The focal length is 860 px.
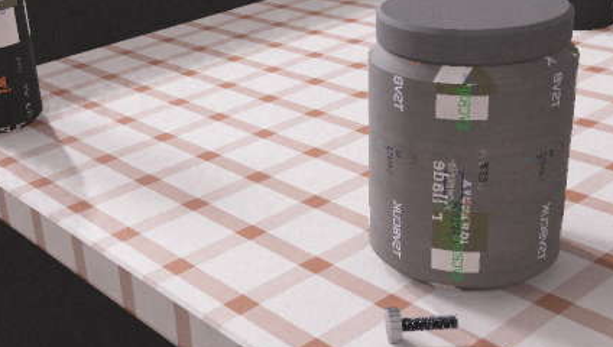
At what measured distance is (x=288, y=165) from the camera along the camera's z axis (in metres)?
0.51

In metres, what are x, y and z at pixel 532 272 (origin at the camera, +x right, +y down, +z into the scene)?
(0.095, 0.042, 0.385)

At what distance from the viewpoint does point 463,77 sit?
0.34 meters

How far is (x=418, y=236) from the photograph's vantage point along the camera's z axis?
0.38 meters

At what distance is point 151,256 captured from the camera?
0.42 meters

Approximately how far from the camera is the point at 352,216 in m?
0.45

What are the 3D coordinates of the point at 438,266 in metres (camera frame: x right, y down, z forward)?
(0.056, 0.040, 0.379)

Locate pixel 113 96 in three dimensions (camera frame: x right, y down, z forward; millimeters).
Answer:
(-145, -59, 638)

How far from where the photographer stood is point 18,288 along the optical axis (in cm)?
94.7

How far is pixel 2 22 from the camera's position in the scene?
1.792 feet

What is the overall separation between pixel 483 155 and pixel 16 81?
1.131 feet

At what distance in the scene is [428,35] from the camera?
1.125 feet

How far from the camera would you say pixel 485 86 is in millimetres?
341
